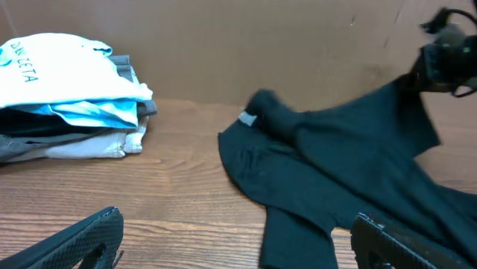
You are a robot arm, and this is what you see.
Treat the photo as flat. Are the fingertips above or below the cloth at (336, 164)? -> below
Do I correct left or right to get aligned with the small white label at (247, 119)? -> right
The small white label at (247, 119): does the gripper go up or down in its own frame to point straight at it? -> down
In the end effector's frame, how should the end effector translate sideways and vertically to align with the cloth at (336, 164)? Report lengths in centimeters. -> right 16.4cm / down 15.3cm
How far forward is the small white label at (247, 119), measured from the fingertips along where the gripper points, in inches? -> 15.5in
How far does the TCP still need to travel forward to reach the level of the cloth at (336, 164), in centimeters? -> 27.6cm
